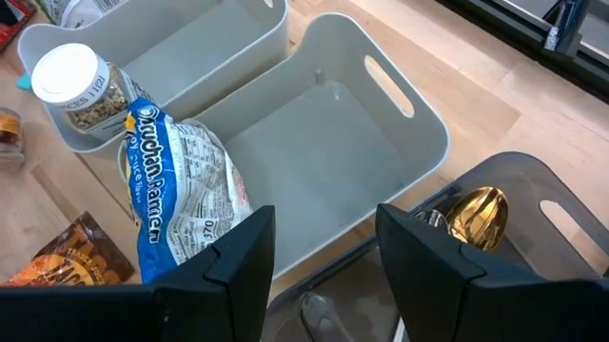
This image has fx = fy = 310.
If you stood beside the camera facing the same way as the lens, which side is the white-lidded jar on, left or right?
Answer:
Left.
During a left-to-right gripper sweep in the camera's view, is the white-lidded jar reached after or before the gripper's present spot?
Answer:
Before.
